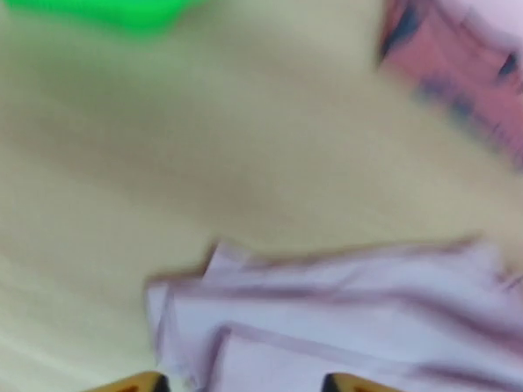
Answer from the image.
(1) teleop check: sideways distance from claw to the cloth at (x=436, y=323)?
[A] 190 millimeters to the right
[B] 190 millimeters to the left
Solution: [A]
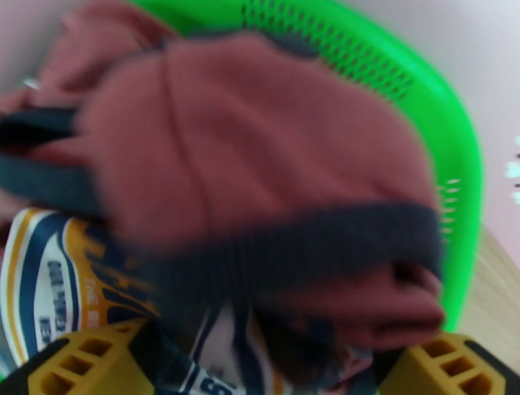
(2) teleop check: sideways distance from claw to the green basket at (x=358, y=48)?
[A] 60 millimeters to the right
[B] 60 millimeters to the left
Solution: [A]
